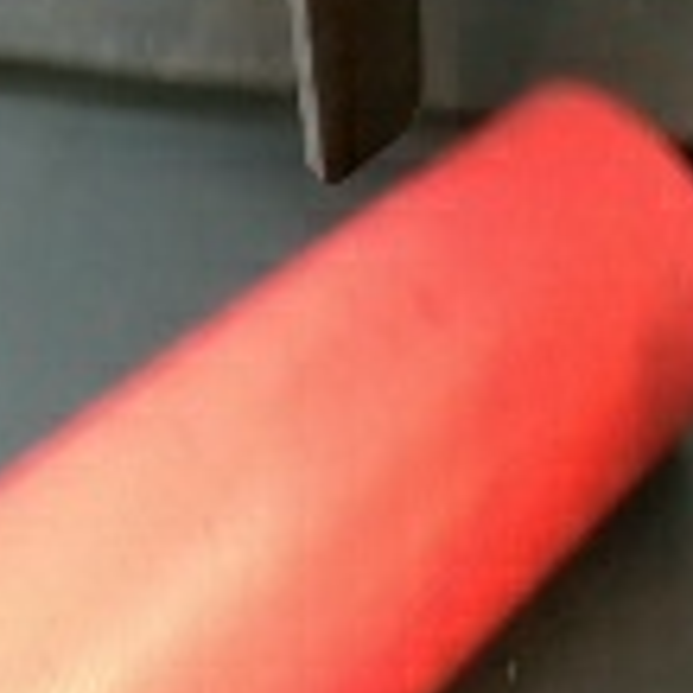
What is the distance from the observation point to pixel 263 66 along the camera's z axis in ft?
0.70

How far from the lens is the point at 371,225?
0.476 feet

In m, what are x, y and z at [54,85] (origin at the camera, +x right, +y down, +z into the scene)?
(-0.060, -0.040, 0.226)

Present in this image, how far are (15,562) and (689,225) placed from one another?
0.317 ft

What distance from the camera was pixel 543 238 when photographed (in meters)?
0.14

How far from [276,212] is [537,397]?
86mm

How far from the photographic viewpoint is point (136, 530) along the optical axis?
115 mm

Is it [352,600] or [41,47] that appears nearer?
[352,600]

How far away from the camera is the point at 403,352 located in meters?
0.13

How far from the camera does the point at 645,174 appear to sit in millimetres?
146

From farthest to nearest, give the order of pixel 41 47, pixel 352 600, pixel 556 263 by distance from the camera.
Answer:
pixel 41 47
pixel 556 263
pixel 352 600

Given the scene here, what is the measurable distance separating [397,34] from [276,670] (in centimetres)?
8.9

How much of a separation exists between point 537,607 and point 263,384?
5.1 centimetres

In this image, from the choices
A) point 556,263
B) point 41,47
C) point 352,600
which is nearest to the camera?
point 352,600

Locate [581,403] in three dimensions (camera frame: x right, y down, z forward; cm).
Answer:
(3.2, 0.6, 13.2)

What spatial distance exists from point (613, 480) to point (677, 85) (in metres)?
0.08

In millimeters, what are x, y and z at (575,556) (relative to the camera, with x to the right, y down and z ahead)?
(36, 25, 152)

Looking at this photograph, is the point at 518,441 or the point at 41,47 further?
the point at 41,47

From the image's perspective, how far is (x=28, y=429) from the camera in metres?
0.17

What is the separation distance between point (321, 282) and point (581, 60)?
0.09 m

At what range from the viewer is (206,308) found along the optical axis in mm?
188

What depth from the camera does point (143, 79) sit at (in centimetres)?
22.0

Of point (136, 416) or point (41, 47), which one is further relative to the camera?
point (41, 47)
